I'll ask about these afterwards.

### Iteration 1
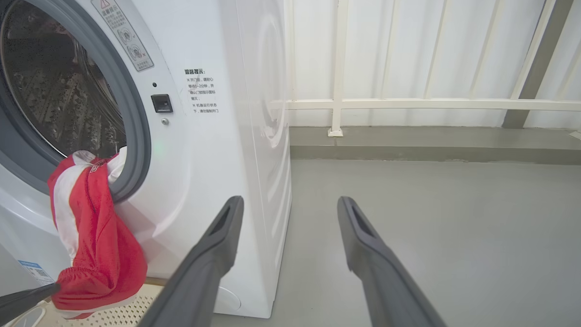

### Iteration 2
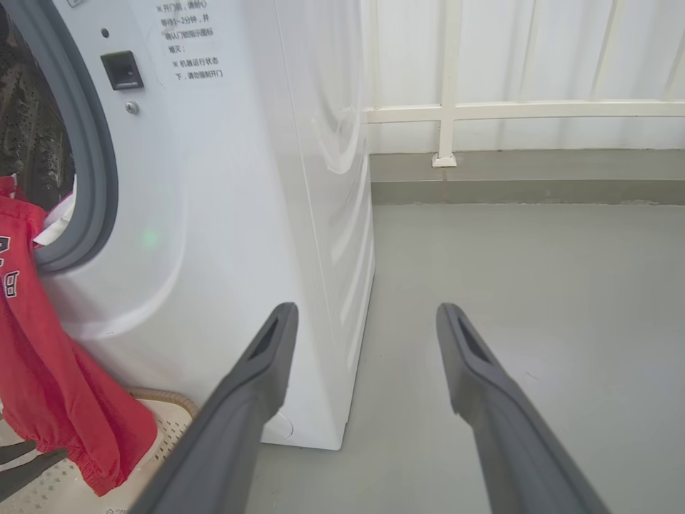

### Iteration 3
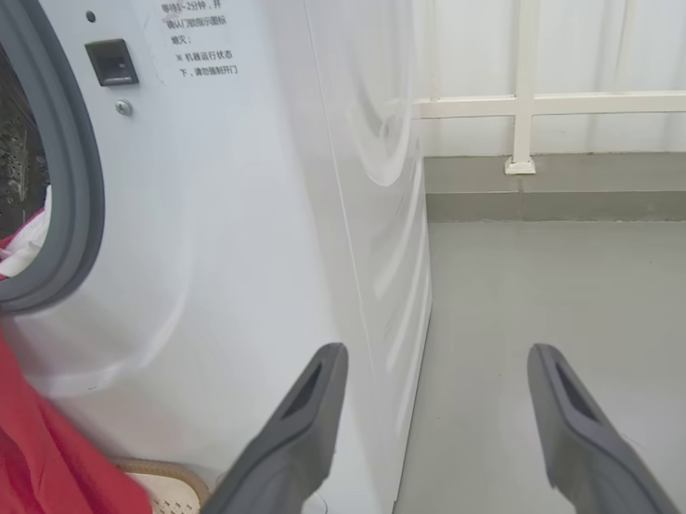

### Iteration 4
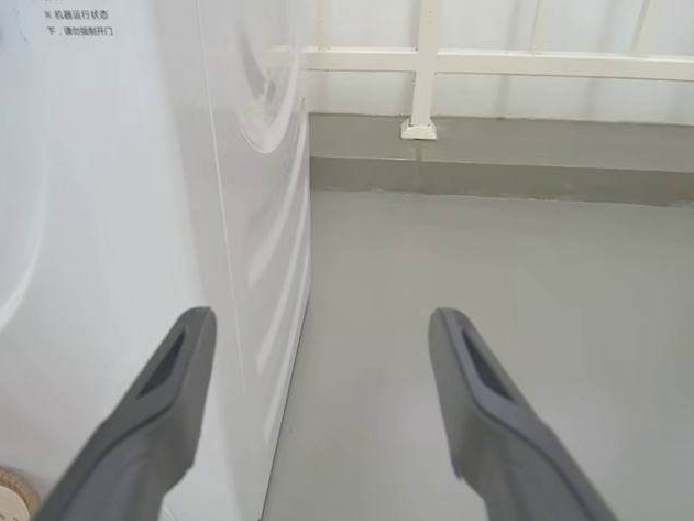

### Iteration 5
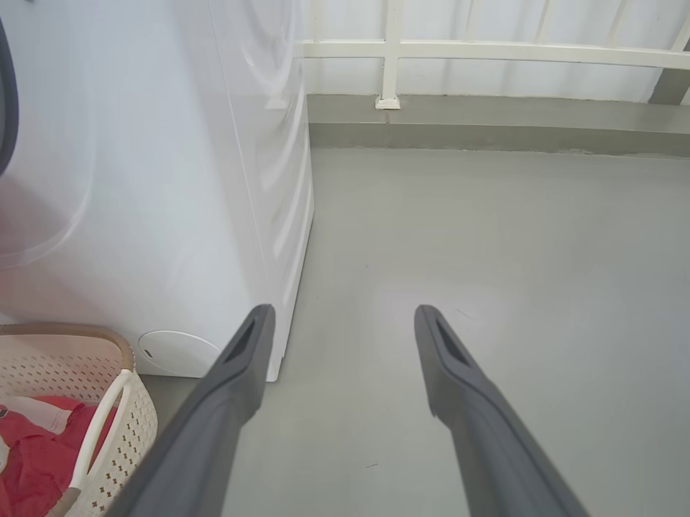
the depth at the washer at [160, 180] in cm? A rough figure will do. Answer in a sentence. The depth is 26 centimetres.
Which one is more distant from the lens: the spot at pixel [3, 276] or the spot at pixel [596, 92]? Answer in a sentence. The farther one is the spot at pixel [596, 92].
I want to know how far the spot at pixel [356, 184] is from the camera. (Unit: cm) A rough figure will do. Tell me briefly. Approximately 88 centimetres.
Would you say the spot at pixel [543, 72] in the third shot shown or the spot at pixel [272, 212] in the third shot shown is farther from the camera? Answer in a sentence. The spot at pixel [543, 72] in the third shot shown is farther.
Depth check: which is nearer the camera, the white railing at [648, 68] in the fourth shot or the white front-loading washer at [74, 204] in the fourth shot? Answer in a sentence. The white front-loading washer is closest.
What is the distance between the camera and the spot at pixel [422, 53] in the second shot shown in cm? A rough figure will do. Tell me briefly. Roughly 97 centimetres.
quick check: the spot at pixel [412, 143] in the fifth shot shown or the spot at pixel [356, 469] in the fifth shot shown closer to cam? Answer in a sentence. It looks like the spot at pixel [356, 469] in the fifth shot shown is nearer.
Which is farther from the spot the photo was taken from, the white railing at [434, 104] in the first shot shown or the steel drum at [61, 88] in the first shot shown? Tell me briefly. the white railing
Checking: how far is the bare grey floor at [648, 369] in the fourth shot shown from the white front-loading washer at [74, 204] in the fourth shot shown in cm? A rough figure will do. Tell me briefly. Somewhere around 69 centimetres.
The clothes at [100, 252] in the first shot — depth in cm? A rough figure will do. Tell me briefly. Approximately 30 centimetres.
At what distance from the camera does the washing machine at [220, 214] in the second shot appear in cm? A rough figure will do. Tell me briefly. Approximately 26 centimetres.
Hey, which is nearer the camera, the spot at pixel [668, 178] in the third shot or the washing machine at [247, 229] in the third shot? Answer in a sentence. The washing machine at [247, 229] in the third shot is nearer the lens.
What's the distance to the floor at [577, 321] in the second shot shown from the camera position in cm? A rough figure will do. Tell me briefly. Approximately 60 centimetres.
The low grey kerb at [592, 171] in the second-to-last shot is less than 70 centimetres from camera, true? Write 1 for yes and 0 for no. 0
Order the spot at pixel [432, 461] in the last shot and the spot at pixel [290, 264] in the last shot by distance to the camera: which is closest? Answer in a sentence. The spot at pixel [432, 461] in the last shot is closer.
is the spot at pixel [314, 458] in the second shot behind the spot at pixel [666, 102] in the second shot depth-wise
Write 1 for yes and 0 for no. 0
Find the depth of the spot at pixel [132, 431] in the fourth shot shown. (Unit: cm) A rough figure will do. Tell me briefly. Maybe 7 centimetres.
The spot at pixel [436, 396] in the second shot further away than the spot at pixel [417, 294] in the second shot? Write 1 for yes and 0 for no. 0
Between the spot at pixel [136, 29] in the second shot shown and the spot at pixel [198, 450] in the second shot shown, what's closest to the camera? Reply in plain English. The spot at pixel [198, 450] in the second shot shown, by the look of it.
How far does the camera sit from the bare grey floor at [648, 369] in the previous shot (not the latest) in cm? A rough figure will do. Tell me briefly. Depth: 69 centimetres.
